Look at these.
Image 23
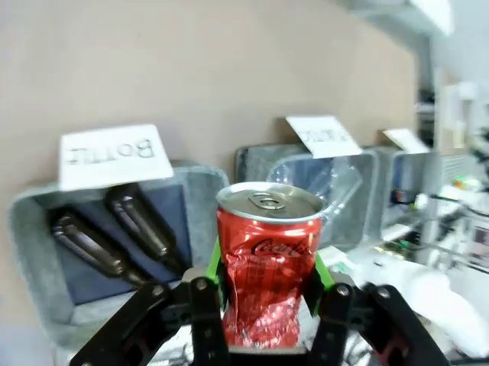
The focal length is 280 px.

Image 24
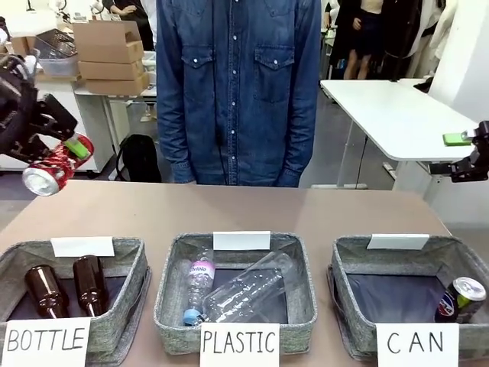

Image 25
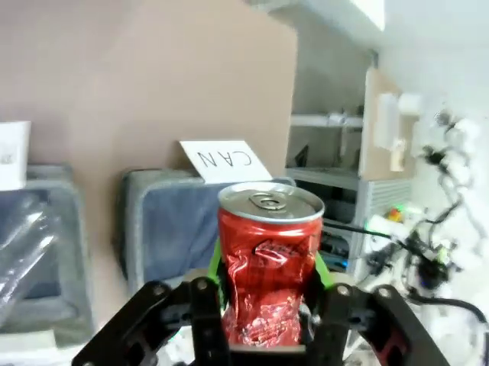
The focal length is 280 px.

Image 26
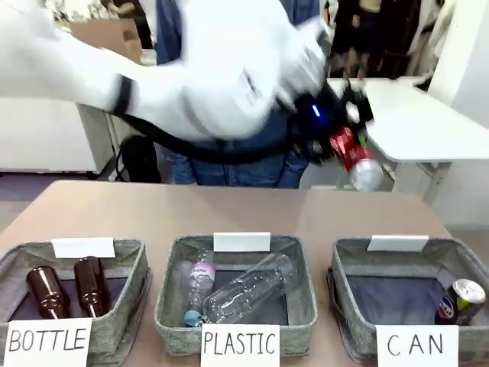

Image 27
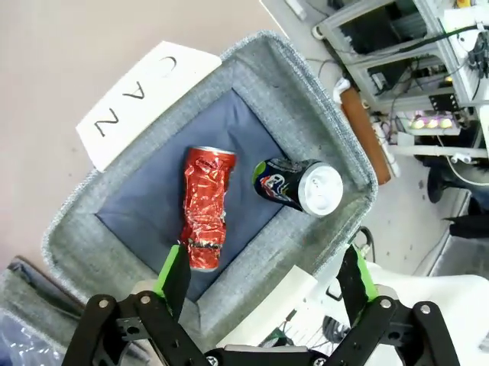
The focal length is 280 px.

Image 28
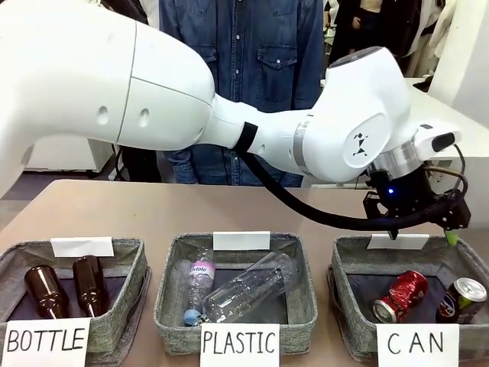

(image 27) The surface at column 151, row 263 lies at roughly 31.9cm from the camera.
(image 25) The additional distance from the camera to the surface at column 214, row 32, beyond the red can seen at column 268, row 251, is 28.4cm.
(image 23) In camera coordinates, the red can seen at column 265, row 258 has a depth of 11.7cm.
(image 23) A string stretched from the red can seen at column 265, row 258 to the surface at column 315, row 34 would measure 47.2cm.
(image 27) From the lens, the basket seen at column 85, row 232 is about 25.8cm away.
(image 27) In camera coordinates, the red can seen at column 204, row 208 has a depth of 30.3cm.
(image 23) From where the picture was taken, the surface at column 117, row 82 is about 28.5cm away.
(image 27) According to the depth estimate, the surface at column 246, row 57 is 28.9cm from the camera.
